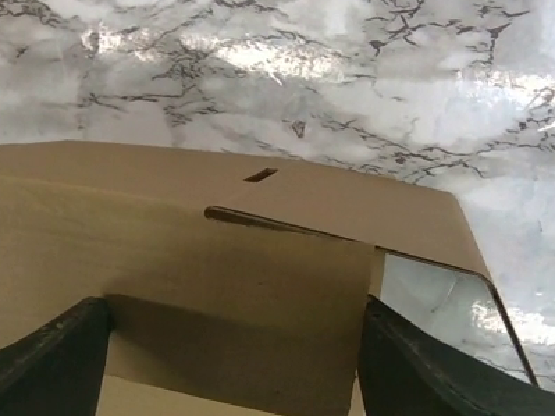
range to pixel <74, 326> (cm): 11.9
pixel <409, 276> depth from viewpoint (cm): 22.3
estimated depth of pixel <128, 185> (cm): 14.6
